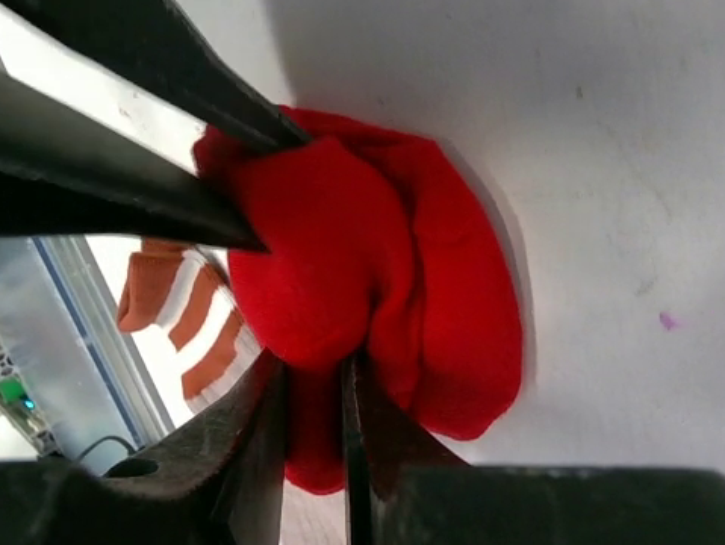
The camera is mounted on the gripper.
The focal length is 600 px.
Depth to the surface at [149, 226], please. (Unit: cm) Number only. 9.3
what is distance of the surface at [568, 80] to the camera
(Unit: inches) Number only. 3.7
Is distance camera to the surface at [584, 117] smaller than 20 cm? Yep
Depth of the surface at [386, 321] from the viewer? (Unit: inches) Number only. 5.0
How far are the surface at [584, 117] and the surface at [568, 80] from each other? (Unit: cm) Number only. 0.6
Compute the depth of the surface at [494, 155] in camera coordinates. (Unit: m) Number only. 0.110
